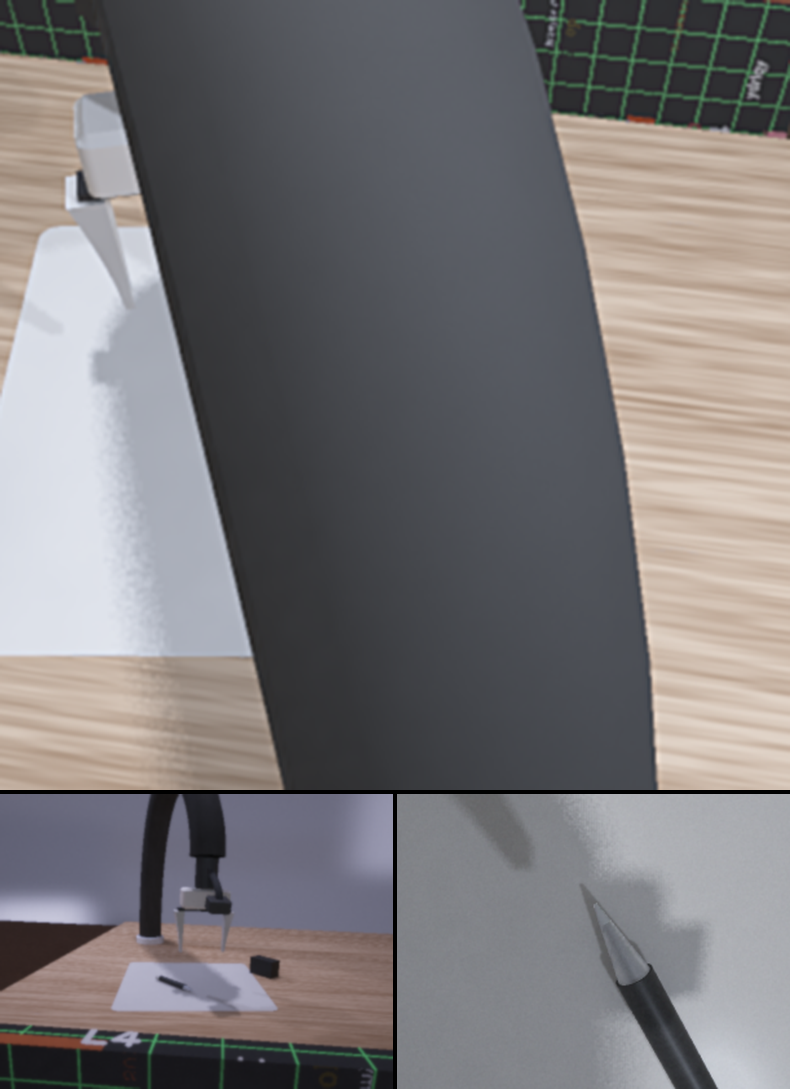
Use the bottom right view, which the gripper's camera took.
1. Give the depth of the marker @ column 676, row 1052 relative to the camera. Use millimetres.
~180 millimetres
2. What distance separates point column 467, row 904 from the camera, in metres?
~0.169 metres
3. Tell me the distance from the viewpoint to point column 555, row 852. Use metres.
~0.168 metres
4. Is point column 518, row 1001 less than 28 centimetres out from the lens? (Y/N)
Y
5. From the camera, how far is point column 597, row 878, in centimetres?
~17.3 centimetres
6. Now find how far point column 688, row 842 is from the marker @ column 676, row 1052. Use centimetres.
~6.9 centimetres
